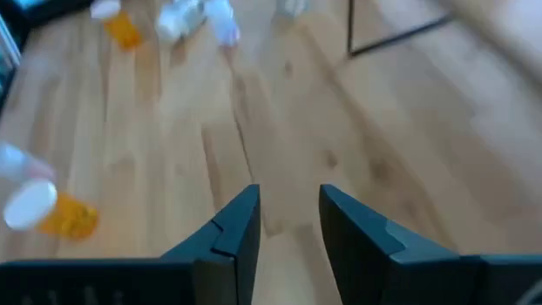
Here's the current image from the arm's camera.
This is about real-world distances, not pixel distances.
The direct distance between the point at (283, 260) and the point at (75, 40) works out to 561 mm.
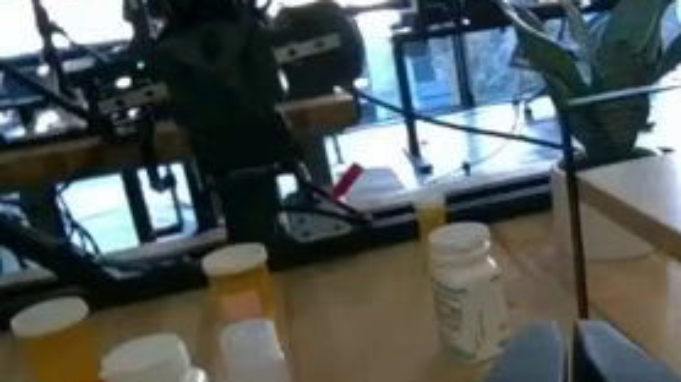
The direct distance between the point at (204, 341) and the point at (366, 295) works out to 128 mm.
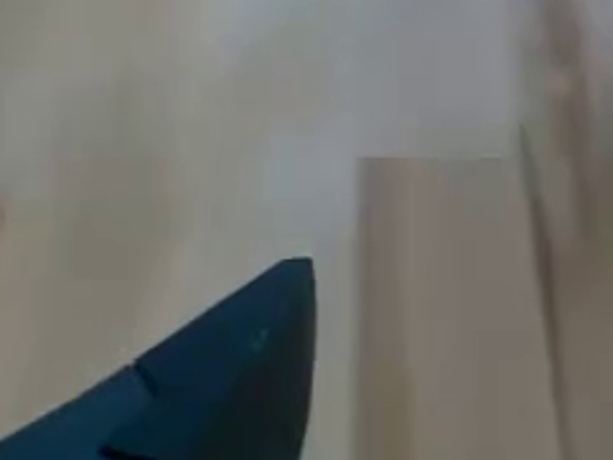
The direct distance between the point at (281, 217) and the point at (593, 288) works out to 79 mm.
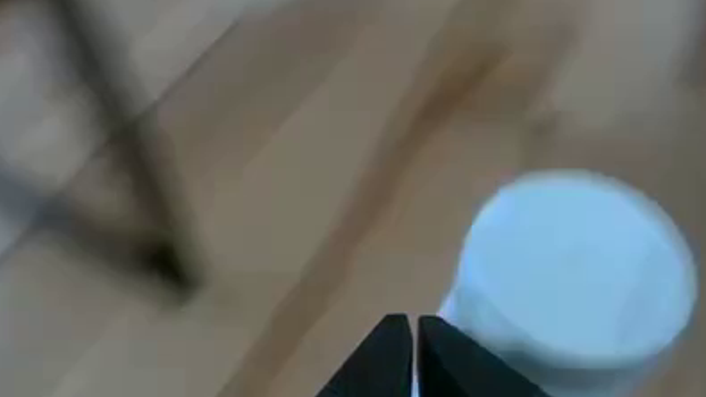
The direct distance between the point at (92, 140) and the point at (612, 256) works out to 203 mm.
